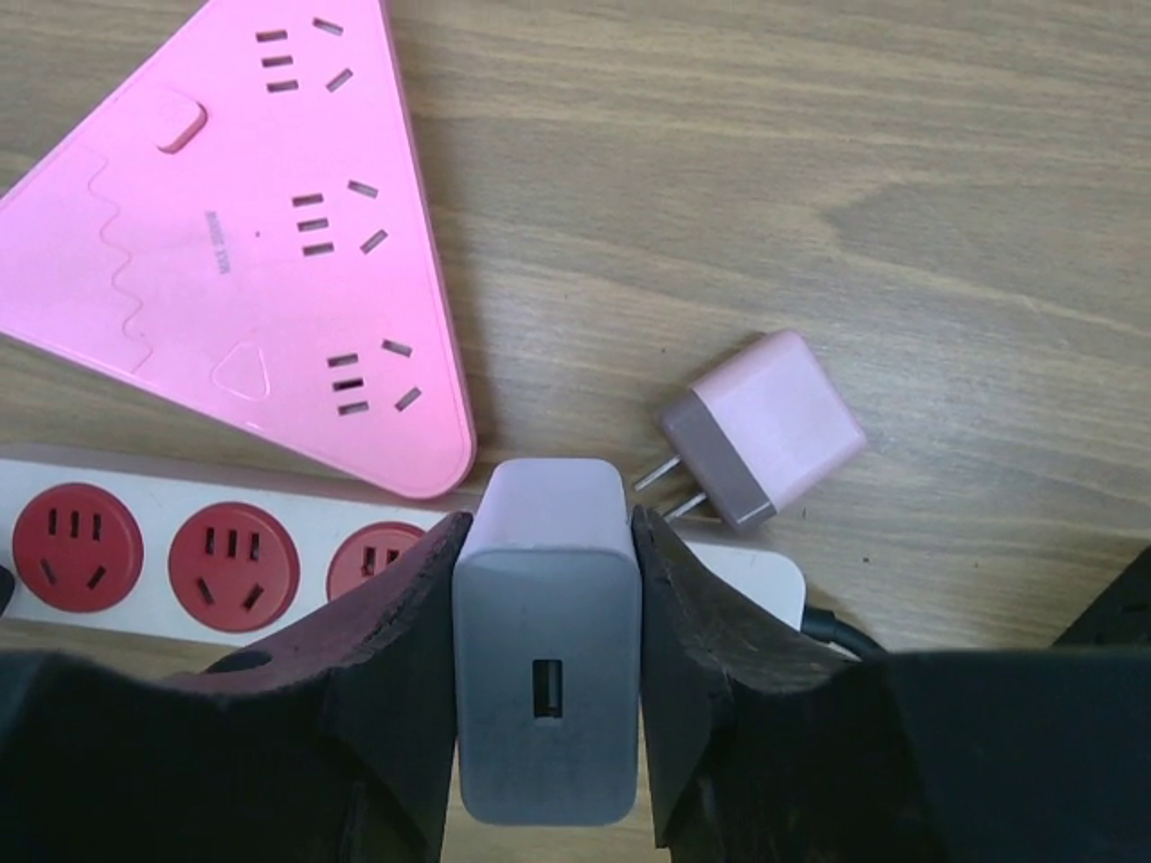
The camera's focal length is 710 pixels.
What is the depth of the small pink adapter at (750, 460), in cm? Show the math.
True size ≈ 4.1 cm
Edge pixels: (698, 382), (782, 508)
Size in the image = √((782 - 698)² + (508 - 382)²) = 151 px
Depth = focal length · true size / size in the image = 710 · 4.1 / 151 = 19.3 cm
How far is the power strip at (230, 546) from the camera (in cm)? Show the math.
True size ≈ 4.8 cm
Edge pixels: (220, 643), (239, 470)
Size in the image = √((239 - 220)² + (643 - 470)²) = 174 px
Depth = focal length · true size / size in the image = 710 · 4.8 / 174 = 19.6 cm
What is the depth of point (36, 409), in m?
0.219
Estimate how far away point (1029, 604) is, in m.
0.219
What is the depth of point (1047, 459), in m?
0.215
